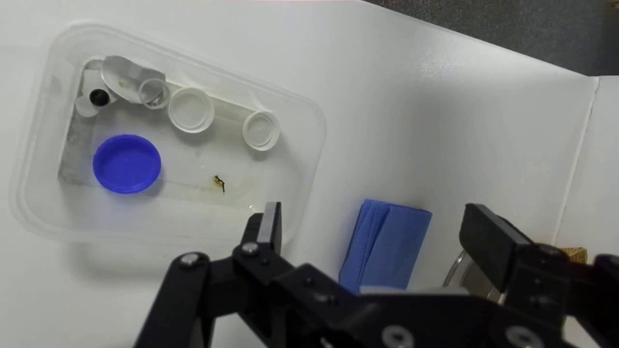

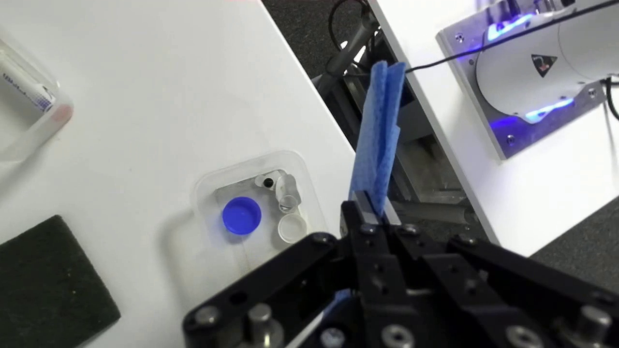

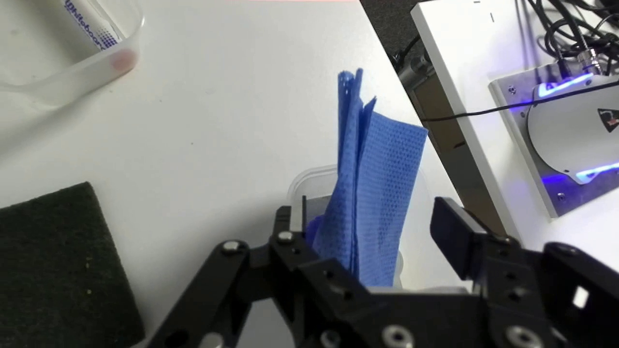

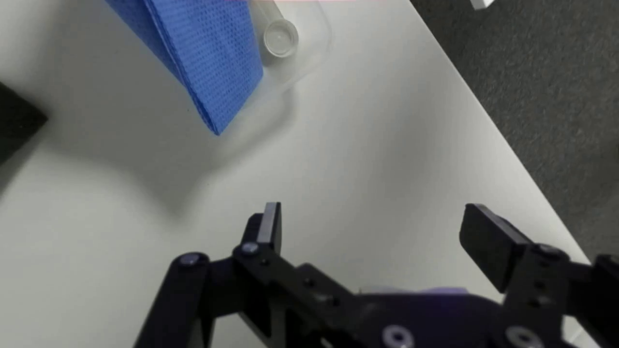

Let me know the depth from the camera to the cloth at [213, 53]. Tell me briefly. Approximately 224 mm.
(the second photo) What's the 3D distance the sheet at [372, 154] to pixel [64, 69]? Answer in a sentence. That's roughly 352 mm.
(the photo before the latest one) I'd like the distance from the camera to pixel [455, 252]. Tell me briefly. Roughly 145 mm.
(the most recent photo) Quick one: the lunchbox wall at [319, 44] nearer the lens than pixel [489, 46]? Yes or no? yes
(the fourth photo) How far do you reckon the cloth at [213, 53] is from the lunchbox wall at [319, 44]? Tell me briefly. Around 137 mm, point to point.
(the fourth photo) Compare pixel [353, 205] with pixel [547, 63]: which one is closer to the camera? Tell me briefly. Pixel [353, 205], it seems.
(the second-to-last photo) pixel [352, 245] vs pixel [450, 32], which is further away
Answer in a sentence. That's pixel [450, 32].
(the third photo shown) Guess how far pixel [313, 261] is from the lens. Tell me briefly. Roughly 105 mm from the viewpoint.
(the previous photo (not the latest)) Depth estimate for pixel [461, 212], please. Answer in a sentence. I'd say 147 mm.
